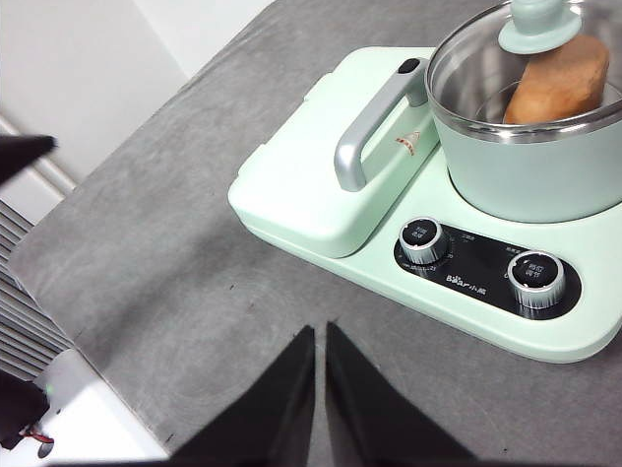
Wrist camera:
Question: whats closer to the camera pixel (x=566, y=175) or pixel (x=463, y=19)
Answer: Of pixel (x=566, y=175) and pixel (x=463, y=19), the lower depth value goes to pixel (x=566, y=175).

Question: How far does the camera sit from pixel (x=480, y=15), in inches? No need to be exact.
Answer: The depth of pixel (x=480, y=15) is 13 in.

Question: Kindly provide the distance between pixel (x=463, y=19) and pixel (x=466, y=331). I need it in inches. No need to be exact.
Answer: Pixel (x=463, y=19) and pixel (x=466, y=331) are 20 in apart.

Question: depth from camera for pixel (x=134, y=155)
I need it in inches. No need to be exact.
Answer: Pixel (x=134, y=155) is at a depth of 32 in.

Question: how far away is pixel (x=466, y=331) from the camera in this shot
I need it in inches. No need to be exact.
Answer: Measured from the camera, pixel (x=466, y=331) is 13 in away.

